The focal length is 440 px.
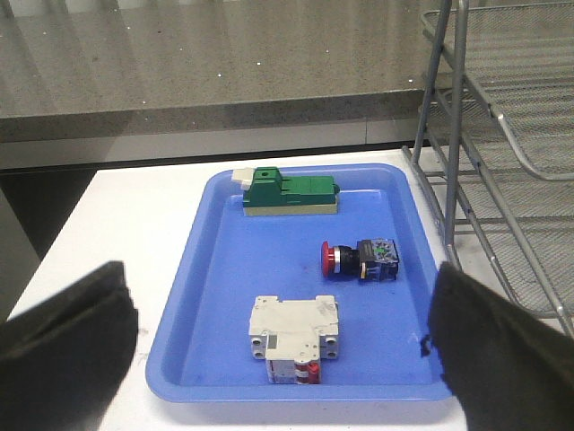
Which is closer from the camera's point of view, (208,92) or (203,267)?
(203,267)

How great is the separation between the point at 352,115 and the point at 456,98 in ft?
0.791

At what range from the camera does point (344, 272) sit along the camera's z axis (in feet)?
1.490

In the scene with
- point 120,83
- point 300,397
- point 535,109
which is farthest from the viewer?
point 120,83

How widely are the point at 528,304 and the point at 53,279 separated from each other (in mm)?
500

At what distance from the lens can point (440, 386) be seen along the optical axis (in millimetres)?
334

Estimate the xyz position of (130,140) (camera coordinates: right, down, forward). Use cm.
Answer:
(-23.7, -8.3, 66.4)

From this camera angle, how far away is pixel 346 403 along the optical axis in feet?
1.090

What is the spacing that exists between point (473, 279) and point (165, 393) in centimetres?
31.9

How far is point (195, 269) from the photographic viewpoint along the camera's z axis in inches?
18.22

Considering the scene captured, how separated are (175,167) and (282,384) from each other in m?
0.404

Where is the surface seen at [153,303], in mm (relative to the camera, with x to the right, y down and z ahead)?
(-139, 113, 459)

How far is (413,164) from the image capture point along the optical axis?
596mm

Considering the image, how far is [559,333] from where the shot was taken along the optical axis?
0.233 ft

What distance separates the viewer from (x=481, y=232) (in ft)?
1.328

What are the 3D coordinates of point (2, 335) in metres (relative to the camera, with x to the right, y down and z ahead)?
(-0.043, 0.021, 0.066)

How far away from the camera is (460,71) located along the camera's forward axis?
39.8 centimetres

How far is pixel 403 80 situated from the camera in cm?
63.9

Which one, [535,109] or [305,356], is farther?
[535,109]

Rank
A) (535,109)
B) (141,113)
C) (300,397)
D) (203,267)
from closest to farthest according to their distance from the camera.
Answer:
(300,397) → (535,109) → (203,267) → (141,113)

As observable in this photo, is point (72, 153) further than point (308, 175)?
Yes

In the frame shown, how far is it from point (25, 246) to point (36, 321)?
0.835 m

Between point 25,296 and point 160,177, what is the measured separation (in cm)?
23.9
